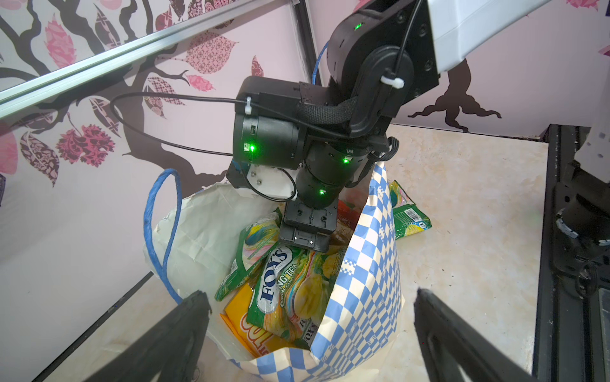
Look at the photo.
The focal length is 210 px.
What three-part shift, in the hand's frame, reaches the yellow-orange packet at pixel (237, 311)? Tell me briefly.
0.10 m to the left, 0.21 m down and 0.14 m forward.
